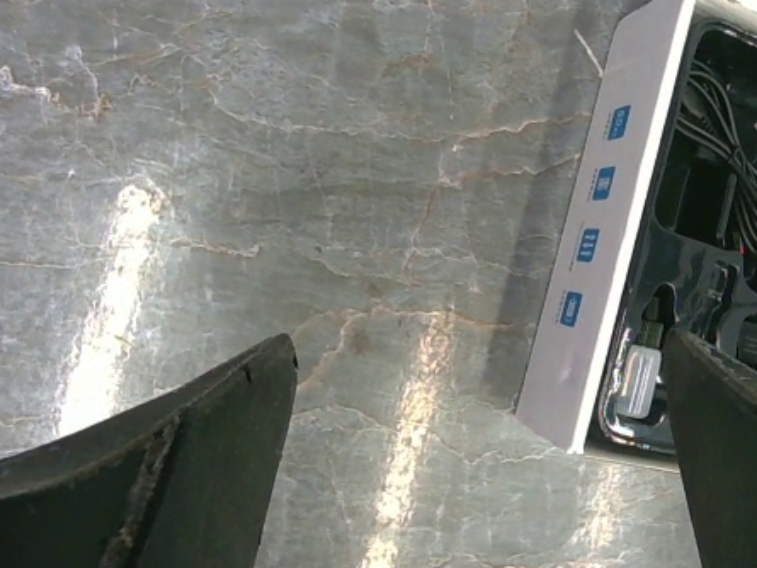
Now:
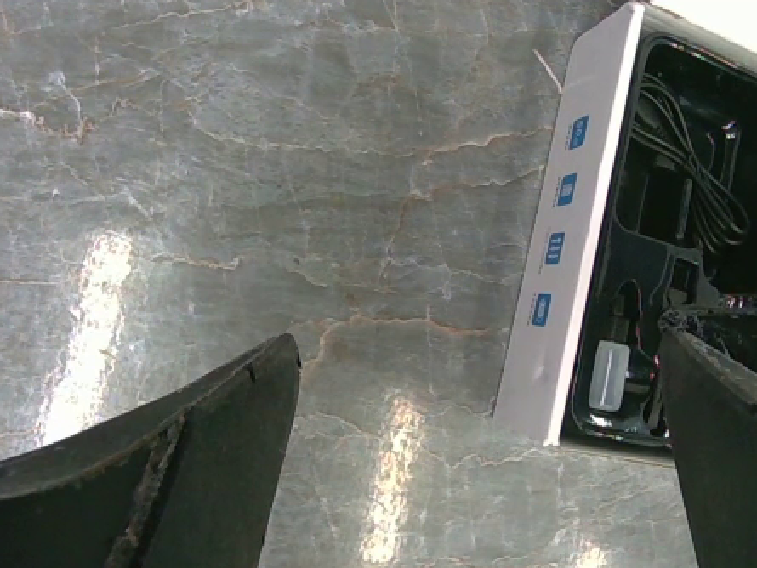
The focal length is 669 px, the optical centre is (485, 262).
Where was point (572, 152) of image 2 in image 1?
[611, 143]
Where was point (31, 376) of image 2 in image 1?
[46, 361]
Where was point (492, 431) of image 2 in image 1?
[513, 428]
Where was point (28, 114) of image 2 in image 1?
[43, 90]
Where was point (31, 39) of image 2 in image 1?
[47, 11]
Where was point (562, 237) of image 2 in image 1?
[596, 233]
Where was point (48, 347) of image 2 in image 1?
[63, 332]
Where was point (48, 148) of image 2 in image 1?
[64, 126]
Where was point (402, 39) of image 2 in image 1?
[435, 16]
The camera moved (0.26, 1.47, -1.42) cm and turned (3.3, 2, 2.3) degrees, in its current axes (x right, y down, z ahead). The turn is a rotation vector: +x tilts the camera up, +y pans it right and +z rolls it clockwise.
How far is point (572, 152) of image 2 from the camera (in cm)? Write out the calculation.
In image 1: (611, 143)
Lens distortion: small
With the camera's turn undone = (611, 143) rotated by (-3.3, -2, -2.3) degrees = (582, 179)
Shift in y = 179 - 152 = 27 px
Pixels from centre = 179 - 262 = -83 px
Depth = (focal length · move down - pixels from centre · move ahead) / shift = (669 · 1.47 - (-83) · (-1.42)) / 27 = (983.43 - 117.86) / 27 = 865.57 / 27 = 32.1 cm
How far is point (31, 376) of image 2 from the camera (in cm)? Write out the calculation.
In image 1: (46, 361)
Lens distortion: small
With the camera's turn undone = (46, 361) rotated by (-3.3, -2, -2.3) degrees = (12, 422)
Shift in y = 422 - 376 = 46 px
Pixels from centre = 422 - 262 = 160 px
Depth = (focal length · move down - pixels from centre · move ahead) / shift = (669 · 1.47 - 160 · (-1.42)) / 46 = (983.43 - (-227.2)) / 46 = 1210.63 / 46 = 26.3 cm
